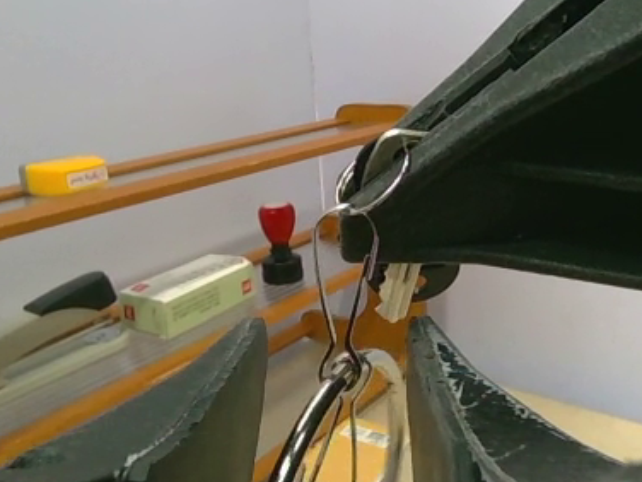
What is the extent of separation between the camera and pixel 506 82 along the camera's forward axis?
11.5cm

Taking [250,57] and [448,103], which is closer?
[448,103]

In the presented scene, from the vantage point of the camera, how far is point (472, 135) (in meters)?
0.114

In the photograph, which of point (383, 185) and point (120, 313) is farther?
point (120, 313)

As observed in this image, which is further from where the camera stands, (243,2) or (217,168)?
(243,2)

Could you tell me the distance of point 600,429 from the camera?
637mm

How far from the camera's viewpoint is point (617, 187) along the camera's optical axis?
0.375 ft

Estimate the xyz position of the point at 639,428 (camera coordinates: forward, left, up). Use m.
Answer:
(0.634, -0.313, -0.184)

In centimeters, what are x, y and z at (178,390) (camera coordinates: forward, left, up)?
(10.1, 2.1, -2.2)

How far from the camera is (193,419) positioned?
0.090 m

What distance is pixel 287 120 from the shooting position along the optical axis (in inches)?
32.97

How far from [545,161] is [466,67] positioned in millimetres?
25

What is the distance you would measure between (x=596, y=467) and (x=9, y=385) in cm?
48.9

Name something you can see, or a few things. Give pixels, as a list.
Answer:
- small split ring [374,171]
- large keyring [282,479]
- thin wire clasp [342,299]

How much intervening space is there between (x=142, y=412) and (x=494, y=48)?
0.288 feet

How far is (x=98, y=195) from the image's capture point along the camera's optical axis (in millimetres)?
436

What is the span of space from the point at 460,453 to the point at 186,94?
0.688m

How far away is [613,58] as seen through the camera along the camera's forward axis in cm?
9.6
